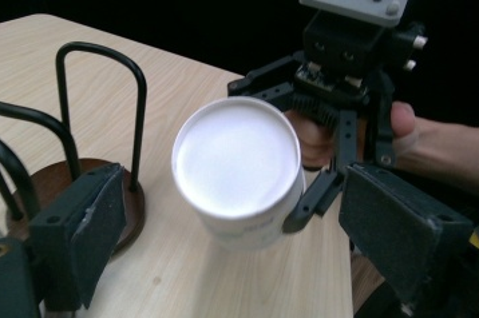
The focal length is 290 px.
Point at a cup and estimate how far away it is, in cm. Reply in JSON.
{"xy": [238, 177], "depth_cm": 11.8}
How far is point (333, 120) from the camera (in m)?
0.19
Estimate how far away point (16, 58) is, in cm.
41.6
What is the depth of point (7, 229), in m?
0.21
